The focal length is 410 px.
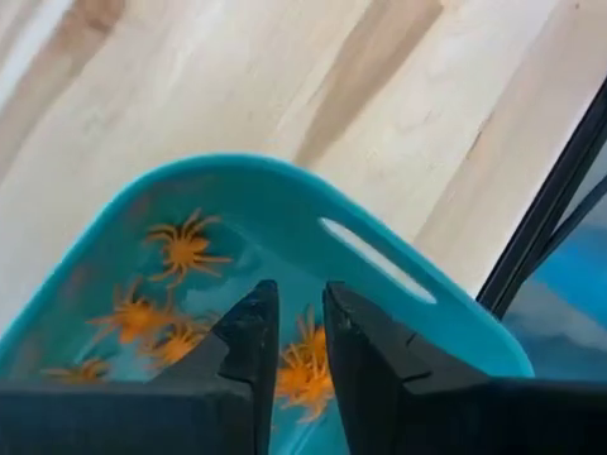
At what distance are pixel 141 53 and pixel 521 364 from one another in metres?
0.167

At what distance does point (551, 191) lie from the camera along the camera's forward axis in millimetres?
237

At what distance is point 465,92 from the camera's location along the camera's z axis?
20.8 centimetres

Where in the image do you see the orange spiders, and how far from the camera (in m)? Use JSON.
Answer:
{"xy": [181, 247], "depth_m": 0.159}

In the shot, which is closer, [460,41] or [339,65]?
[339,65]

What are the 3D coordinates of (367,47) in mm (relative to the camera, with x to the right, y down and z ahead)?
(28, -80, 186)

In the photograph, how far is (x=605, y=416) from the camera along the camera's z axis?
0.124 ft

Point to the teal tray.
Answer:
[391, 273]

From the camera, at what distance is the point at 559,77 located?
228mm

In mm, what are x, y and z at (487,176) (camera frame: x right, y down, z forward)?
(94, -26, 220)

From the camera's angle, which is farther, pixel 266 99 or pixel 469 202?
pixel 469 202

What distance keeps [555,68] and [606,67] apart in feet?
0.118

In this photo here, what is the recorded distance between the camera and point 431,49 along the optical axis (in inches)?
7.80

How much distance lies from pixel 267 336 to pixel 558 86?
0.753 ft

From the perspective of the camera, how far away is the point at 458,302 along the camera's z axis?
0.121 m

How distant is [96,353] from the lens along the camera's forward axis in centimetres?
15.2

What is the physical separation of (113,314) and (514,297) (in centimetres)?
20.7

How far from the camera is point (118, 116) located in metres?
0.152

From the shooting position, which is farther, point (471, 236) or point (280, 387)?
point (471, 236)
